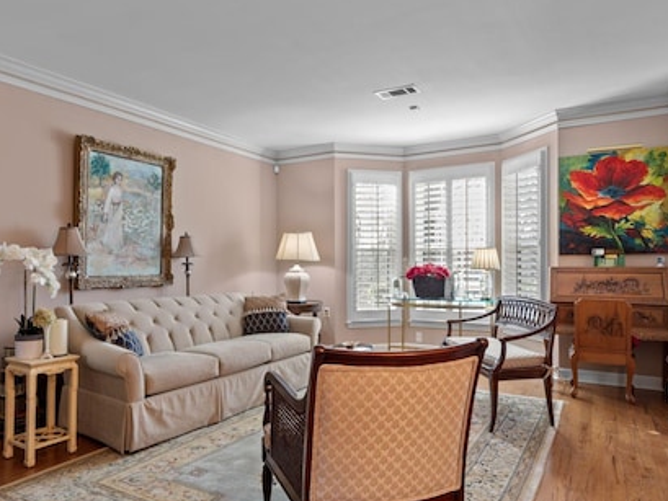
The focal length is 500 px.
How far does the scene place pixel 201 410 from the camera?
3528 mm

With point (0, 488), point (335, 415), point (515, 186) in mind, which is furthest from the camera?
point (515, 186)

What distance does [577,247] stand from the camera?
15.8 ft

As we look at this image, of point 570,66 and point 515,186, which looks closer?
point 570,66

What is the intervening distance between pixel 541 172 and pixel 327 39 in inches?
113

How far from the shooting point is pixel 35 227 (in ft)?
12.9

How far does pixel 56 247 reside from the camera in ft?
12.9

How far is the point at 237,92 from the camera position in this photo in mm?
4394

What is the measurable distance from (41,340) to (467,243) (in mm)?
4522

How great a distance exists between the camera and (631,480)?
2.65 meters

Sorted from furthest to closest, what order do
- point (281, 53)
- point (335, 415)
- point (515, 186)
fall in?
point (515, 186), point (281, 53), point (335, 415)

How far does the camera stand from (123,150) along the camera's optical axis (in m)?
4.58

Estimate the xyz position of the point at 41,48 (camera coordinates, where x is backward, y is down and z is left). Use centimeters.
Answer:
(-351, -139, 201)

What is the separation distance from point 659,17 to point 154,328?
164 inches

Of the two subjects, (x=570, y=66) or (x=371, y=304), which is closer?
(x=570, y=66)

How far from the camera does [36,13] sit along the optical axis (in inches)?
120

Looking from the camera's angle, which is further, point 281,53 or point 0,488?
point 281,53

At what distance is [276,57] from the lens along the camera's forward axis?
12.1ft

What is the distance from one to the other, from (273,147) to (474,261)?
2951mm

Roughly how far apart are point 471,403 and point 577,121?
4139 mm

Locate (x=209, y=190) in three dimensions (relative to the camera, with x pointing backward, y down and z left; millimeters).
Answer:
(-5601, -667, 1385)

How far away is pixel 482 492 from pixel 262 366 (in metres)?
2.16

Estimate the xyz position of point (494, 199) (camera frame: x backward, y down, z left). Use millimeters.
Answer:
(-5815, -583, -1871)
